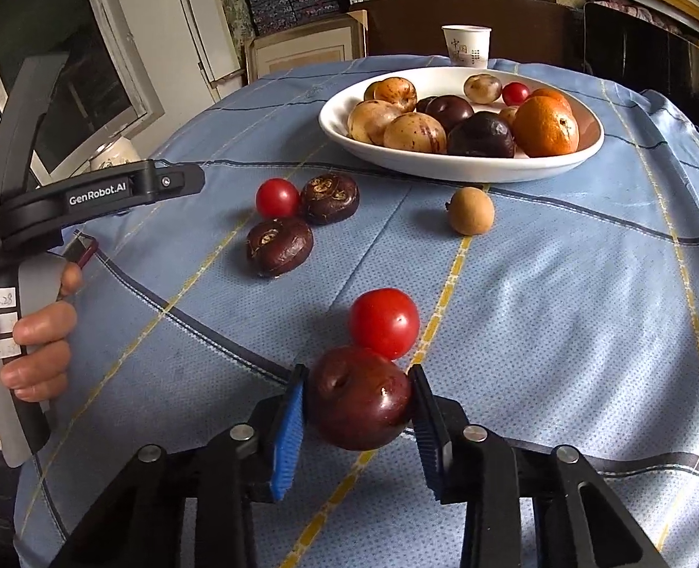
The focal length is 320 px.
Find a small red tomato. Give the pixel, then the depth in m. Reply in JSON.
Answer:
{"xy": [276, 198], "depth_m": 0.197}

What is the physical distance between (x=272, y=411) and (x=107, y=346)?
18.0 centimetres

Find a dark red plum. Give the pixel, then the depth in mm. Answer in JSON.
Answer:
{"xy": [358, 398], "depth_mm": 97}

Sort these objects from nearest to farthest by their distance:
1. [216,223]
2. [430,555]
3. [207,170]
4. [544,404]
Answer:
[430,555] < [544,404] < [216,223] < [207,170]

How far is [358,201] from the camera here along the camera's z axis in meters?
0.199

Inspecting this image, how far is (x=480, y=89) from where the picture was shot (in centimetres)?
26.2

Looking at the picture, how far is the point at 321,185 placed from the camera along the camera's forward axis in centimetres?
19.9

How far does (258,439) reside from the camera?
7.7 cm

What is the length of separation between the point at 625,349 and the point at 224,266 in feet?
0.799

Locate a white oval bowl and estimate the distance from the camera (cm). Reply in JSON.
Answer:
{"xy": [347, 140], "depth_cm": 20.2}

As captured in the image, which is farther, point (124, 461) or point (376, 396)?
point (124, 461)

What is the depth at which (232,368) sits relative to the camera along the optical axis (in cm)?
15.1

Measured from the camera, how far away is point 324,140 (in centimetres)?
29.3

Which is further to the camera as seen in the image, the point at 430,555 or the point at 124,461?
the point at 124,461

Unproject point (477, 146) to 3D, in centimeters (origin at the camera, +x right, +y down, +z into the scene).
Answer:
(7.4, -8.1, 16.3)

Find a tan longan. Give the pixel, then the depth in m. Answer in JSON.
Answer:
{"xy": [470, 211], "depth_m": 0.160}

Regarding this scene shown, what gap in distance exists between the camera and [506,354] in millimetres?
127

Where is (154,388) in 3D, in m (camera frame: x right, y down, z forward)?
(-0.112, 0.059, 0.150)

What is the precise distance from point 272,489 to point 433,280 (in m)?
0.127

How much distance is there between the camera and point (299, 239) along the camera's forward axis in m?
0.177

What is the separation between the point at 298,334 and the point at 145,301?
0.447 feet
